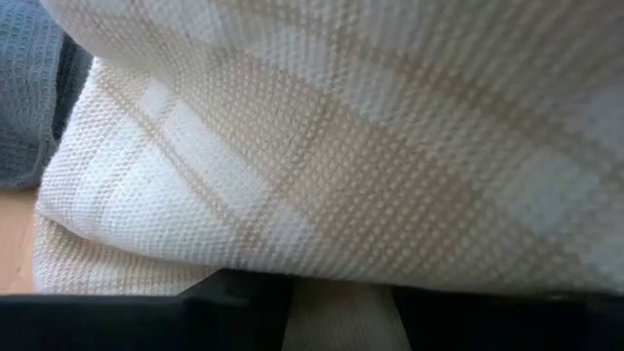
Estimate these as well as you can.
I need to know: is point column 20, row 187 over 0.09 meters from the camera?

Yes

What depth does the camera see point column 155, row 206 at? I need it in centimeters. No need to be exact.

About 8 centimeters from the camera.

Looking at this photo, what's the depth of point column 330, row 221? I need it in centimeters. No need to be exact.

Its depth is about 6 centimeters.

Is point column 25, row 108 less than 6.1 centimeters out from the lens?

No

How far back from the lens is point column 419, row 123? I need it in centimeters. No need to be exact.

Estimated at 6 centimeters.

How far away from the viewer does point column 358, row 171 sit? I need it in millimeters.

About 64 millimeters from the camera.

